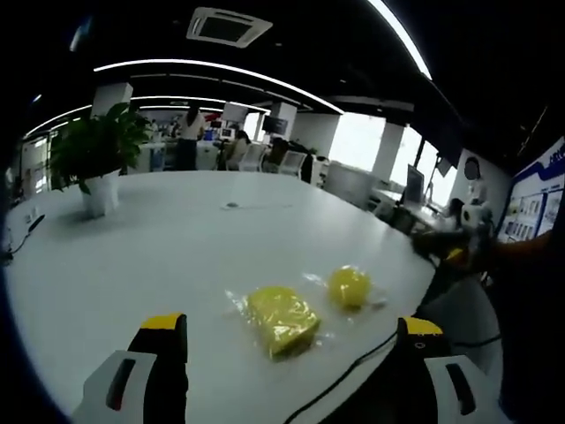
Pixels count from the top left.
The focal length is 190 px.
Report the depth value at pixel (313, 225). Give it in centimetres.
approximately 62.1 cm

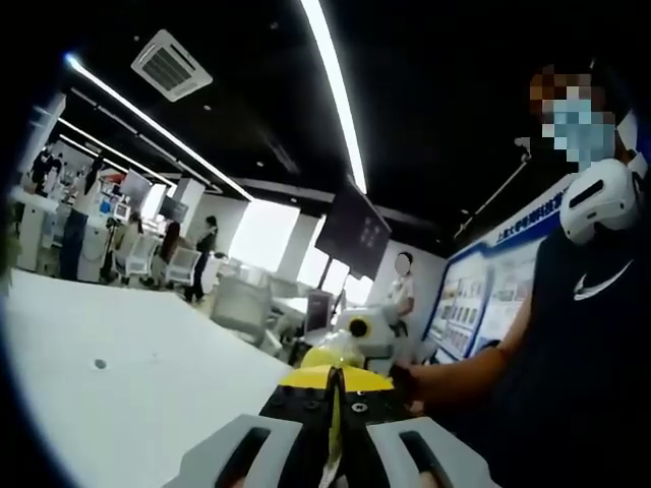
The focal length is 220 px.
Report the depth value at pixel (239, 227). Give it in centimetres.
approximately 542.3 cm

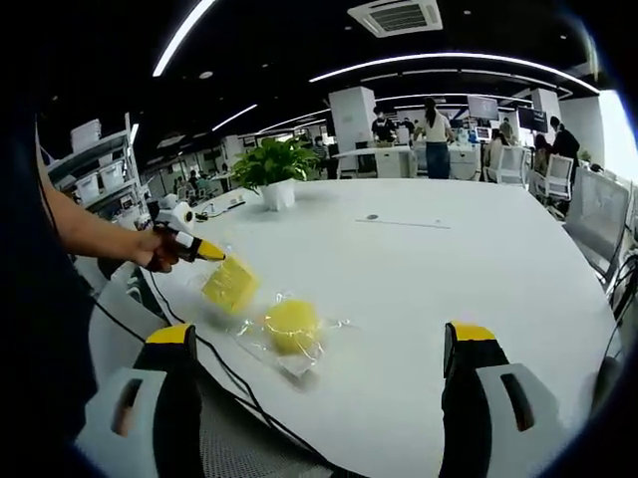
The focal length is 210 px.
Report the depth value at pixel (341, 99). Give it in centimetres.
approximately 500.6 cm

